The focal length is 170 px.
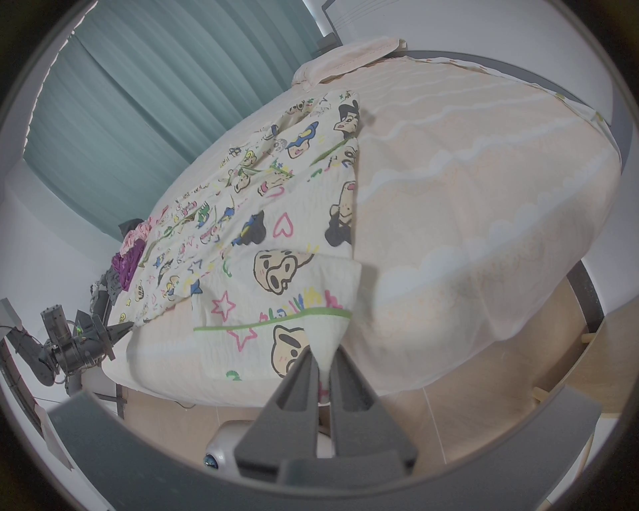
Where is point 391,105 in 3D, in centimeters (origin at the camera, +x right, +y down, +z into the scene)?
(10.6, -21.9, 19.1)

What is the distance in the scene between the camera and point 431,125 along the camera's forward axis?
138mm

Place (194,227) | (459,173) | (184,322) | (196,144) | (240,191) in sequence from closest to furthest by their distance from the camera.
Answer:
(459,173) < (184,322) < (240,191) < (194,227) < (196,144)

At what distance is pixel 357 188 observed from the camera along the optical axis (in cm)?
13.2

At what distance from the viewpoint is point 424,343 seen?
0.076 meters

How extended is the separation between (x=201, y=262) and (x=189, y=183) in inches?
24.15

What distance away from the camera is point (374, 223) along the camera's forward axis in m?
0.112

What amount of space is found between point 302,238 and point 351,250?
3.8 centimetres

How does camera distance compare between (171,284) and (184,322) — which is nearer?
(184,322)

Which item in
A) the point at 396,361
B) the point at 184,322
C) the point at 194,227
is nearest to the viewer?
the point at 396,361

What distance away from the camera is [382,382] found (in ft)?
0.281

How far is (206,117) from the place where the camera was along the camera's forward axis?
102.7cm

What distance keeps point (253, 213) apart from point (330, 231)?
0.088 m

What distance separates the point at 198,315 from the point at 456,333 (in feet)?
0.598

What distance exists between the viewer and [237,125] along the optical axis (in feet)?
2.856

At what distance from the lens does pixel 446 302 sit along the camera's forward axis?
0.253ft

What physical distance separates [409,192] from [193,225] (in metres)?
0.325

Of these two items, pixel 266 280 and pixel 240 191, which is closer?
pixel 266 280

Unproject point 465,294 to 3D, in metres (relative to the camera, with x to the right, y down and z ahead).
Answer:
(0.079, 0.021, 0.075)

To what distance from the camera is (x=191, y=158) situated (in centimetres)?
124.7

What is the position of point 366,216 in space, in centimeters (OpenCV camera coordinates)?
(3.3, -2.7, 11.6)

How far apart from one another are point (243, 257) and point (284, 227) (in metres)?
0.040

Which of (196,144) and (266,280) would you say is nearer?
(266,280)
